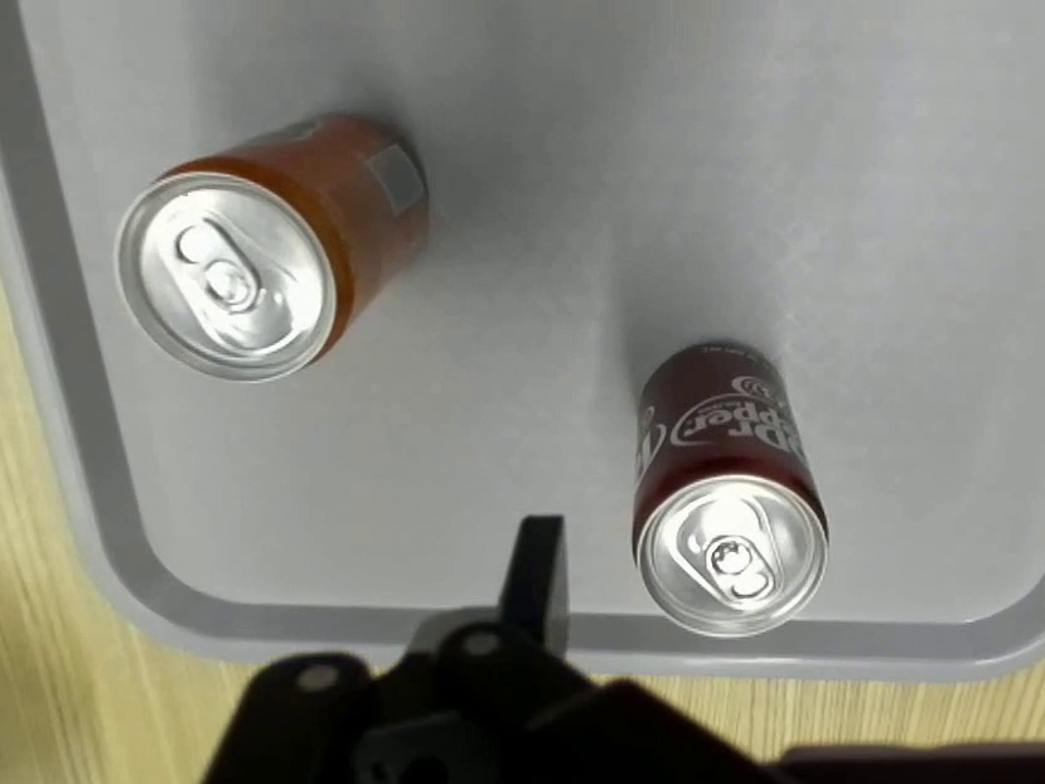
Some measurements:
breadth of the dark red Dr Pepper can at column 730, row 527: 50 millimetres
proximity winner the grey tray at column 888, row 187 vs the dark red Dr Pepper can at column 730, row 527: the dark red Dr Pepper can
